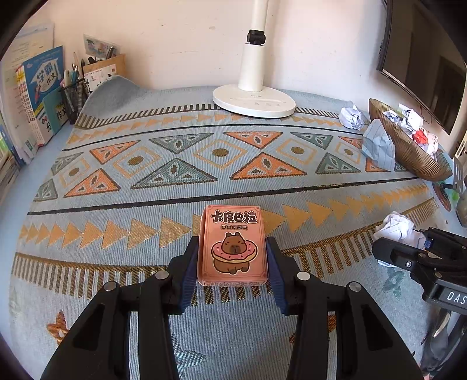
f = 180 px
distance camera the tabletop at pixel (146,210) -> Roughly 0.14 m.
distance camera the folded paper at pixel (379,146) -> Roughly 0.19 m.
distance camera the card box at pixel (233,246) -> Roughly 0.11 m.
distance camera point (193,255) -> Roughly 0.10 m.
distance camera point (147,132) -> Roughly 0.22 m.
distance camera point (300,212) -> Roughly 0.15 m.
